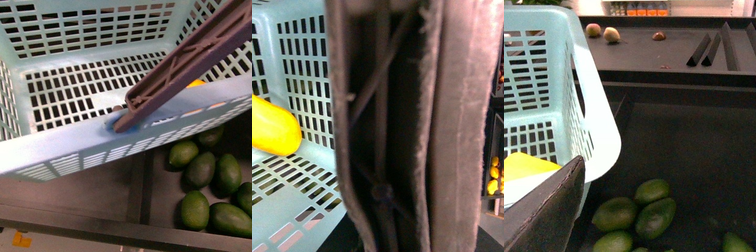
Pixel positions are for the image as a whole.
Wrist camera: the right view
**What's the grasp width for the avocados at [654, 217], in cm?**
5.5 centimeters

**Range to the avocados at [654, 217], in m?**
0.457 meters

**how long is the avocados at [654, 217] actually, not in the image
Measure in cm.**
9.4 centimeters

